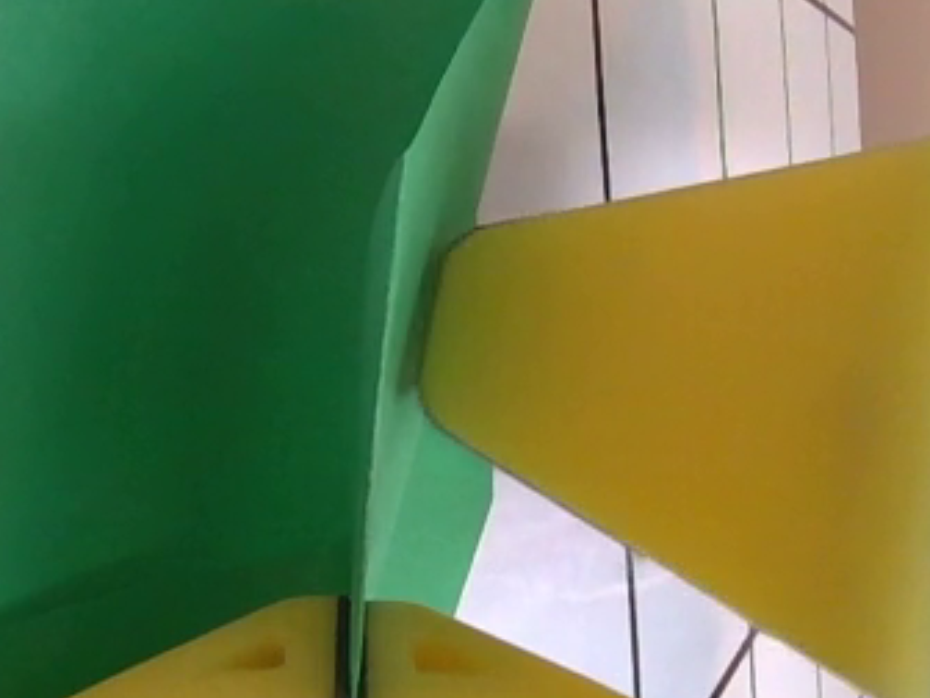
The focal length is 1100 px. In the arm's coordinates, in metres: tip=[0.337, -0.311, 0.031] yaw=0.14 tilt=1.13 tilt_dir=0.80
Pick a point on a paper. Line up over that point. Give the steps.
Paper: at (178, 142)
Going straight down, the gripper lands at: (352, 657)
Gap right in the image ~ 0.000 m
Gap up in the image ~ 0.048 m
Image right, in the arm's axes = (cos(yaw), sin(yaw)) = (cos(0.14), sin(0.14)) = (0.990, 0.140)
Image up, in the arm's axes = (-sin(yaw), cos(yaw)) = (-0.140, 0.990)
Move = gap right * image right + gap up * image up = 0.000 * (0.990, 0.140) + 0.048 * (-0.140, 0.990) = (-0.007, 0.048) m
Target = tip + move = (0.337, -0.311) + (-0.007, 0.048) = (0.330, -0.263) m
Distance to move = sqrt((-0.007)**2 + 0.048**2) = 0.049 m
Already lined up (within 0.02 m)? 0.049 >= 0.02, so no
